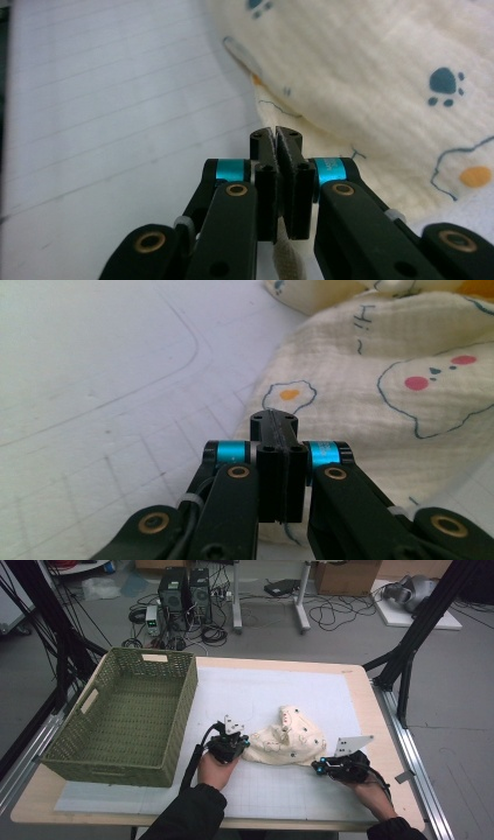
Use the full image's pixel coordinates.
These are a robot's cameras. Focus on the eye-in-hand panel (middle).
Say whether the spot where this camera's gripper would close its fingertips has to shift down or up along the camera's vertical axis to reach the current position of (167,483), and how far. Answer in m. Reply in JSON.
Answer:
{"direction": "down", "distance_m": 0.023}

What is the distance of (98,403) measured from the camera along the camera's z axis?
14.5 centimetres

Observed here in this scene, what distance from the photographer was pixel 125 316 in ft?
0.617

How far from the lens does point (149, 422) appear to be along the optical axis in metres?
0.141

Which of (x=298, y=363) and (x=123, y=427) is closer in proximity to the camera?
(x=123, y=427)

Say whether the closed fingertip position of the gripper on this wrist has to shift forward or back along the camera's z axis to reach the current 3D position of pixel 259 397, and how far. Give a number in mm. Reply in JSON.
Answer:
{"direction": "forward", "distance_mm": 36}

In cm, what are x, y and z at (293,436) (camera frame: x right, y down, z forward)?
(1.6, 0.6, 8.5)

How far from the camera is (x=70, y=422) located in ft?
0.450

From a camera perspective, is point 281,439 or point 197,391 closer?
point 281,439

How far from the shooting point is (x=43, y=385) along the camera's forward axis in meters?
0.149

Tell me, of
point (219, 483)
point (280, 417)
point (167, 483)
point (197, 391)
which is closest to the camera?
point (219, 483)

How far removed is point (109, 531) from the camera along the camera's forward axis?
0.110 meters

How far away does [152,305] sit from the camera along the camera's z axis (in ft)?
0.650

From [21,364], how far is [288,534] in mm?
185

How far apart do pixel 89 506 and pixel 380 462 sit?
13.4 cm

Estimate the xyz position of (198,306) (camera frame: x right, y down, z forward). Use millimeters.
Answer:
(-39, -91, 201)

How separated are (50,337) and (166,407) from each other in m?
0.102

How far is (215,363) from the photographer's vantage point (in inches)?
6.65

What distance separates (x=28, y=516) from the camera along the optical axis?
0.110m

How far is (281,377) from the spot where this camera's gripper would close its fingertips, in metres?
0.059

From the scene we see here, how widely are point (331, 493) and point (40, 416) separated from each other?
15.5cm

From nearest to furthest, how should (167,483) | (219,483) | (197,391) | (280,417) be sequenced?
(219,483) < (280,417) < (167,483) < (197,391)

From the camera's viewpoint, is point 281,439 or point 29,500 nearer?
point 281,439

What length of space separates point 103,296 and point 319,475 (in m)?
0.217

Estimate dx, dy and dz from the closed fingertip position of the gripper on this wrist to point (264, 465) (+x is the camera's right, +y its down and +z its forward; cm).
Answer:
(-0.4, 0.6, -3.5)

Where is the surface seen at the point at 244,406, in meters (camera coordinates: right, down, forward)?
(-0.002, -0.008, 0.151)

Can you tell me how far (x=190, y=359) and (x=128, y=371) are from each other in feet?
0.129
